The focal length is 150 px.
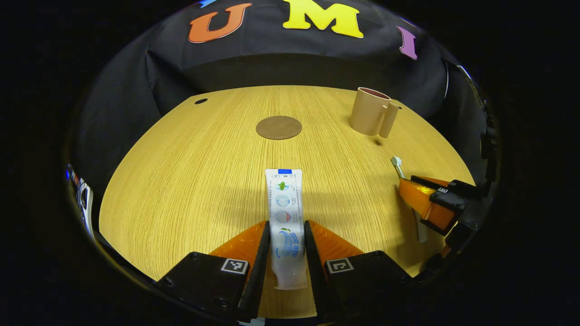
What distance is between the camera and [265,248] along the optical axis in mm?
95

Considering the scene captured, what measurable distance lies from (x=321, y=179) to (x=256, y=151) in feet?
0.387

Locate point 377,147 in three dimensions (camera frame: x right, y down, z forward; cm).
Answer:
(17.9, -4.3, 25.0)

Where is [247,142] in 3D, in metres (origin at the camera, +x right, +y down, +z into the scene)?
(-0.074, -0.050, 0.253)

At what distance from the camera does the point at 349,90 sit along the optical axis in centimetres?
53.8

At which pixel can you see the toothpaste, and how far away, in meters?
[285,217], 0.128 meters

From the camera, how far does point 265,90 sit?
0.472m

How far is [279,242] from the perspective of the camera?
0.371 ft

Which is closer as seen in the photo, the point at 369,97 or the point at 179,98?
the point at 369,97

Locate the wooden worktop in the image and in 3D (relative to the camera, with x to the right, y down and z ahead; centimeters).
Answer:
(190, 181), at (-15.3, 2.6, 19.0)

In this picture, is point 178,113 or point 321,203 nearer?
point 321,203

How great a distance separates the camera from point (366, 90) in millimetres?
239

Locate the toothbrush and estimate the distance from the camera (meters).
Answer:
[397,166], 0.208 meters

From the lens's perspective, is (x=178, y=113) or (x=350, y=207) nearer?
(x=350, y=207)

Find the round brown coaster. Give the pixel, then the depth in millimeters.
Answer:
[279, 127], 283 millimeters

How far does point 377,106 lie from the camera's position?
0.214 metres

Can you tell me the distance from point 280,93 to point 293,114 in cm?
19.1

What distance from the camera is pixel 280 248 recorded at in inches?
4.30

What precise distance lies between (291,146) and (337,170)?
0.090m

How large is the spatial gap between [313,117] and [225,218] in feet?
0.975

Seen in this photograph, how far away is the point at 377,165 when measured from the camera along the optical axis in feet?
0.713
